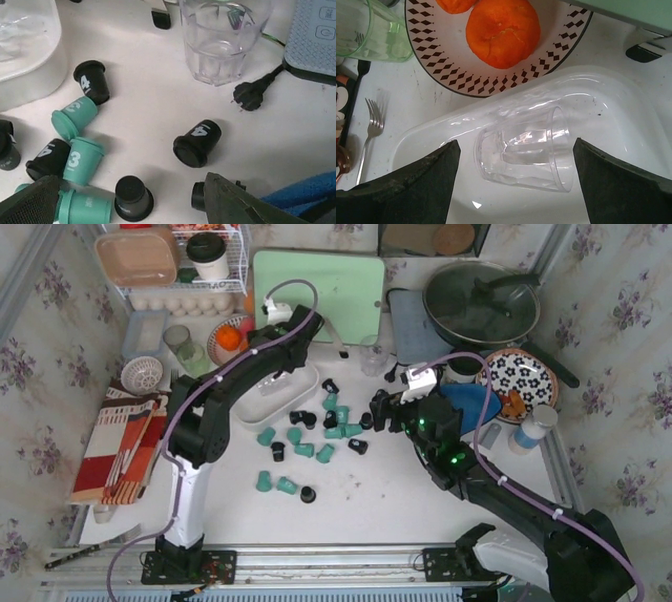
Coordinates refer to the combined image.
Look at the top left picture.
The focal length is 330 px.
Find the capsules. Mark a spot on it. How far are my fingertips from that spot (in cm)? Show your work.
Where the fingertips would meet: at (118, 185), depth ≈ 14.9 cm
Capsules: at (80, 161), depth ≈ 30.8 cm
Ahead = object depth - fingertip depth = 30.8 - 14.9 = 15.9 cm
Right of the fingertips ≈ -4.2 cm
Down from the fingertips ≈ -0.2 cm
Straight-line distance = √(ahead² + right² + down²) = √(15.9² + (-4.2)² + (-0.2)²) = 16.4 cm
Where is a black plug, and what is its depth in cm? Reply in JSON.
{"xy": [250, 93], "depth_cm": 32.3}
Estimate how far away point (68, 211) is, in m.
0.284
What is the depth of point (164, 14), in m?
0.392
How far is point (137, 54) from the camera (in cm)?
39.1
